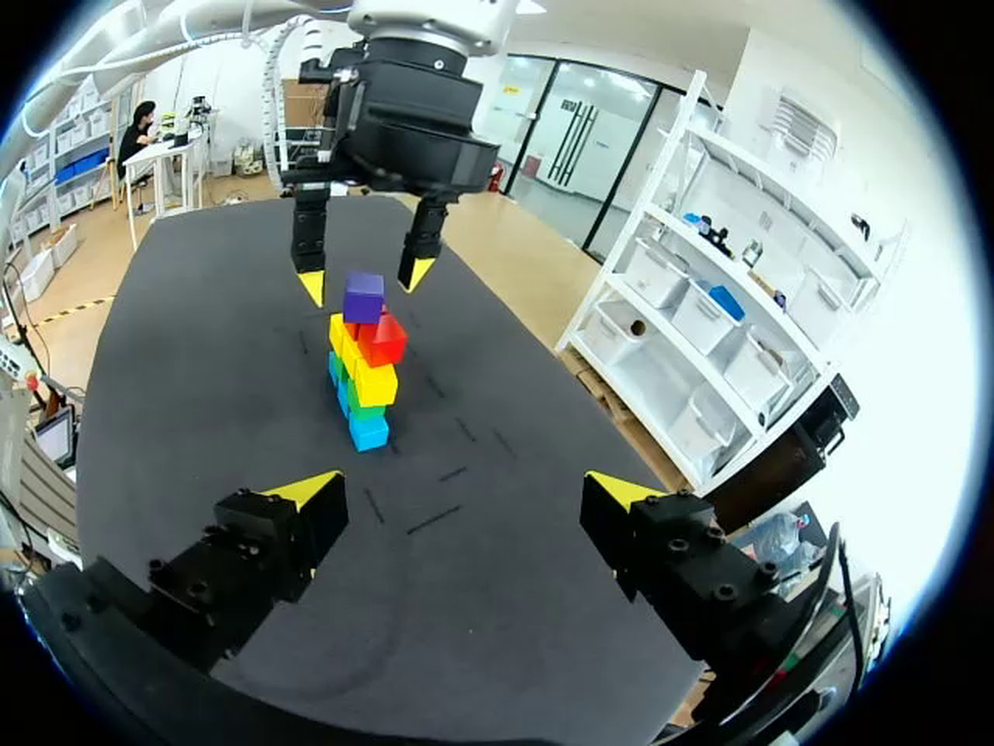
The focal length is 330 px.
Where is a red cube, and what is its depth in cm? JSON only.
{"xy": [381, 341], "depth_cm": 25.0}
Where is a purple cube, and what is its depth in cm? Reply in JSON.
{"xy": [364, 288], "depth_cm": 23.9}
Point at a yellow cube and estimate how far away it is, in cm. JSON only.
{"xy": [375, 381], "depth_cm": 26.3}
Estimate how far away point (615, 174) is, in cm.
267.8
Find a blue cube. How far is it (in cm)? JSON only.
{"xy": [370, 434], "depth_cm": 29.0}
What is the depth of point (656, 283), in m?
1.30
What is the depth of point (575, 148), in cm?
288.8
